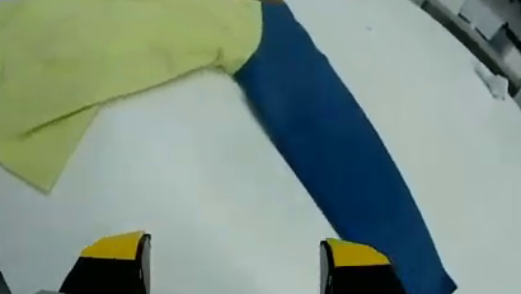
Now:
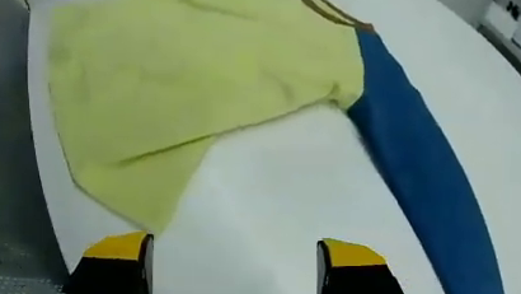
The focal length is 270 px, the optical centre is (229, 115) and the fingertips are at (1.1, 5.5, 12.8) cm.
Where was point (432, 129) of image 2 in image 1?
[336, 89]
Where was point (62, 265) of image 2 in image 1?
out of view
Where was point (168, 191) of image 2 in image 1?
[59, 155]
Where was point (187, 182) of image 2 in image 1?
[75, 146]
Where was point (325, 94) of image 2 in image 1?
[211, 61]
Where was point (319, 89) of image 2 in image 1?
[203, 57]
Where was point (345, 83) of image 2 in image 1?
[230, 49]
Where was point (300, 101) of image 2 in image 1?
[181, 69]
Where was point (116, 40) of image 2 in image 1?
[32, 30]
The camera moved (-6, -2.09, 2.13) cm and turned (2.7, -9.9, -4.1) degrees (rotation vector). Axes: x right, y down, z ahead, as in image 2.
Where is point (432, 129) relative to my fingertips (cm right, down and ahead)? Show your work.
Same point in image 1: (336, 89)
Lens distortion: too large to triangulate
Depth by eye ≈ 24.4 cm
Right of the camera ≈ 23.3 cm
Down from the camera ≈ 1.5 cm
Offset = (right, down, depth) − fingertips = (23.3, 1.5, 24.4) − (1.1, 5.5, 12.8) = (22.2, -4.0, 11.6) cm
Between the fingers? no
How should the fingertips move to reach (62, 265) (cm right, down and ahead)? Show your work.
Same point in image 1: out of view, so can't triangulate
Depth by eye ≈ 13.4 cm
Right of the camera ≈ -11.1 cm
Down from the camera ≈ 10.0 cm
Offset = (right, down, depth) − fingertips = (-11.1, 10.0, 13.4) − (1.1, 5.5, 12.8) = (-12.2, 4.5, 0.6) cm
Between the fingers? no
